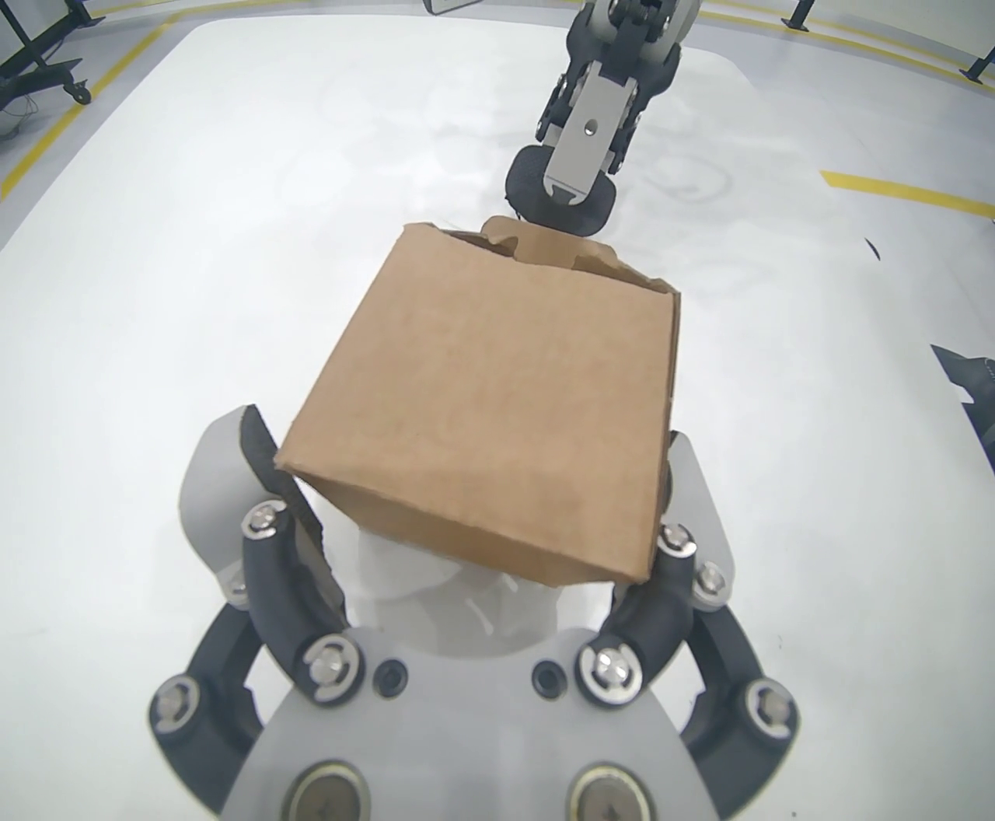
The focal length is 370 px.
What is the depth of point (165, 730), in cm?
5.7
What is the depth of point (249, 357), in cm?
17.9
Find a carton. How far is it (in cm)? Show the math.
Position in the image: (497, 404)
Edge pixels: (335, 346), (668, 441)
Size in the image = sqrt((668 - 335)^2 + (441 - 346)^2) = 346 px
Actual size ≈ 8.0 cm
Depth = focal length * actual size / size in the image = 370 * 8.0 / 346 = 8.6 cm
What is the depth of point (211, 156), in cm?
24.9
